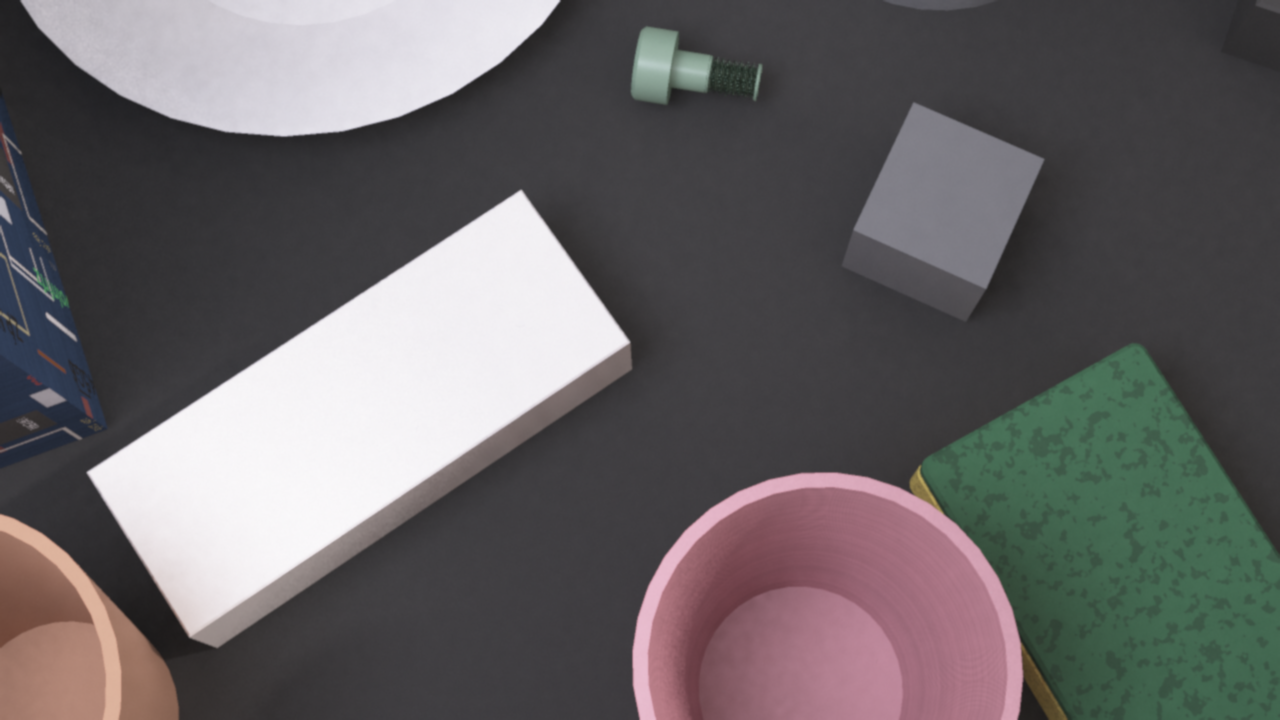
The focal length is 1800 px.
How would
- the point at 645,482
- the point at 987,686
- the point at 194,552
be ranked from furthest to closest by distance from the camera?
the point at 645,482
the point at 194,552
the point at 987,686

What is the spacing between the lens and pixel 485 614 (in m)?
0.441

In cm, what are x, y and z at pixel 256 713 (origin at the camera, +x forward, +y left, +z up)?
(43.6, 9.3, -8.6)

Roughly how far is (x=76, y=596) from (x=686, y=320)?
0.531 feet

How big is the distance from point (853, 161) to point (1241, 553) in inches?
5.44

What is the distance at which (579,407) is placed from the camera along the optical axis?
0.453 m

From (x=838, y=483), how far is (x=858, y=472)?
0.079 meters

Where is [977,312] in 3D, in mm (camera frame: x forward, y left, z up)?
(458, -86, 12)

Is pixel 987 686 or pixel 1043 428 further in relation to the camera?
pixel 1043 428

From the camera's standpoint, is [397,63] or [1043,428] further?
[397,63]

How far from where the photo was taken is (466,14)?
46.7 cm

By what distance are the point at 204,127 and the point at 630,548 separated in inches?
6.24

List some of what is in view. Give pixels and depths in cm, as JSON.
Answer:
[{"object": "block", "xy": [362, 421], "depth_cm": 42.5}]

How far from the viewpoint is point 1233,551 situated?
1.371ft

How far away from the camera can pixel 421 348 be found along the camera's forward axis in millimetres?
429

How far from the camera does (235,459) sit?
42.3cm

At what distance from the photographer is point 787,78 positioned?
1.557 ft

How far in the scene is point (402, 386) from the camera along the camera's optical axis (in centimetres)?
42.7
